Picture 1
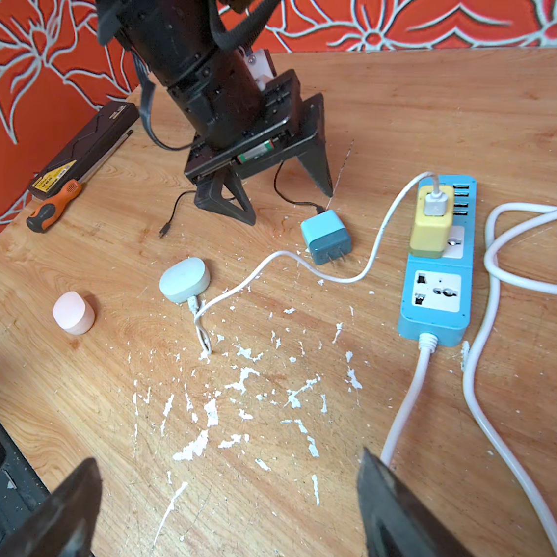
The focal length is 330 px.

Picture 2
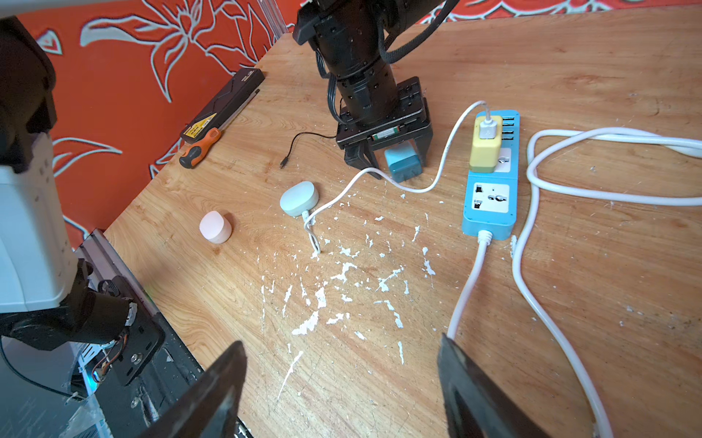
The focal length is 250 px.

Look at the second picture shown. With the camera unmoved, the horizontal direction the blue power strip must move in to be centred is left.
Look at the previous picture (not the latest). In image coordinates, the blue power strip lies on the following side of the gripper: right.
